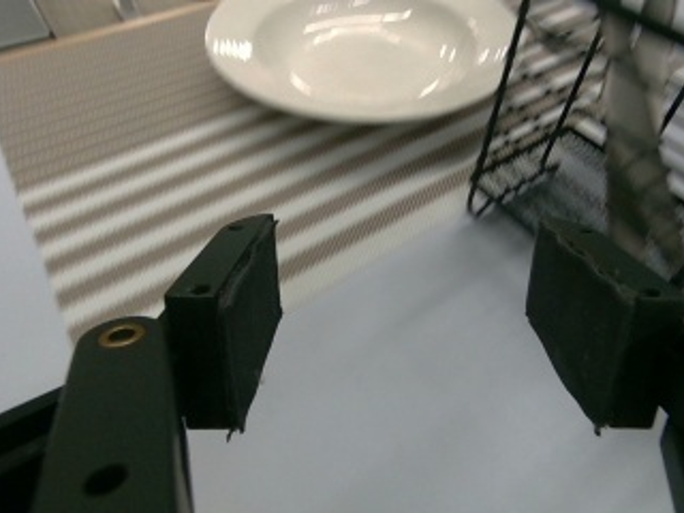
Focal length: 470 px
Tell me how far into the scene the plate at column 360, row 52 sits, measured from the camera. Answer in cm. approximately 34.0 cm
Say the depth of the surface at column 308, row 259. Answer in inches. approximately 9.2 in
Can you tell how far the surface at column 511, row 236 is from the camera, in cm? approximately 23.9 cm
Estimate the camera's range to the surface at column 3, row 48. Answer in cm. approximately 143.1 cm
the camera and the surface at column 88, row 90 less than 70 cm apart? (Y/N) Y
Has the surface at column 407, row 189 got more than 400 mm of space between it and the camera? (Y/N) N
